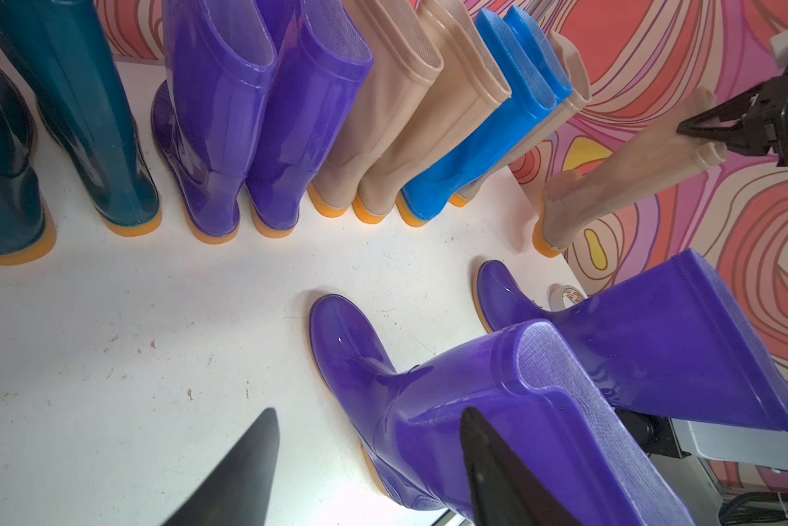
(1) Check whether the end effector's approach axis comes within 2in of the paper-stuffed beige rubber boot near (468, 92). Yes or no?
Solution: no
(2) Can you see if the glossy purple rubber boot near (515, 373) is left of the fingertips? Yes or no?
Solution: no
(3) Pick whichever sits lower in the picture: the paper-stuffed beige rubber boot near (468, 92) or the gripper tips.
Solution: the gripper tips
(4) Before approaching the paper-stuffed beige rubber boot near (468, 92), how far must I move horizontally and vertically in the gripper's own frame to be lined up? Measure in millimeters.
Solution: 105mm to the right, 94mm up
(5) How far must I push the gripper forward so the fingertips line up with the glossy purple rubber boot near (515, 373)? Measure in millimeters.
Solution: about 49mm
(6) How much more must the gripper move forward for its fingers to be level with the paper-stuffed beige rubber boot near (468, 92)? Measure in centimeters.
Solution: about 28.8cm
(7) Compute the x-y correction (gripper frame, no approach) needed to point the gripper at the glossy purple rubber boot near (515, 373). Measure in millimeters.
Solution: 76mm to the right, 32mm down
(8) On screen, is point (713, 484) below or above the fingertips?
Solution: below
